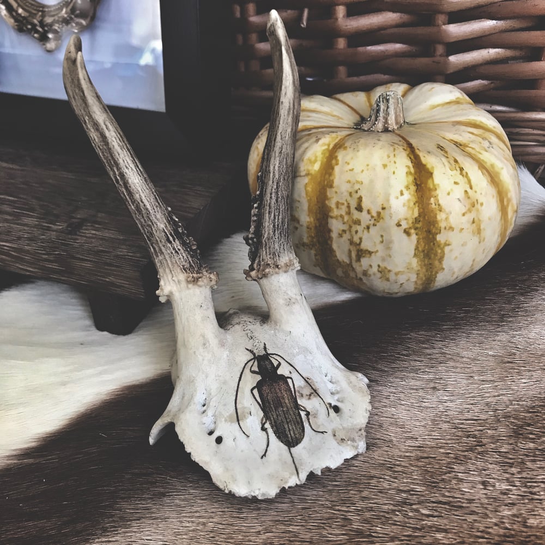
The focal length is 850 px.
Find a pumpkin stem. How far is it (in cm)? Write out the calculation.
Pixel: (385, 114)
Endpoints: (362, 130), (401, 98)
Apparent size = √((401 - 362)² + (130 - 98)²) = 50 px
Real size ≈ 2.4 cm
Depth = focal length · real size / apparent size = 850 · 2.4 / 50 = 40.8 cm
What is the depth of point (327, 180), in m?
0.388
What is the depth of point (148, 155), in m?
0.473
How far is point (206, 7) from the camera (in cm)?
41.3
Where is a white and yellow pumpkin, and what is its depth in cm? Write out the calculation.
Pixel: (398, 187)
Endpoints: (250, 185), (518, 189)
Apparent size = √((518 - 250)² + (189 - 185)²) = 268 px
Real size ≈ 12.4 cm
Depth = focal length · real size / apparent size = 850 · 12.4 / 268 = 39.3 cm
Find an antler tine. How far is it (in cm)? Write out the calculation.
Pixel: (276, 164)
Endpoints: (269, 273), (278, 14)
Apparent size = √((278 - 269)² + (273 - 14)²) = 259 px
Real size ≈ 10.8 cm
Depth = focal length · real size / apparent size = 850 · 10.8 / 259 = 35.4 cm
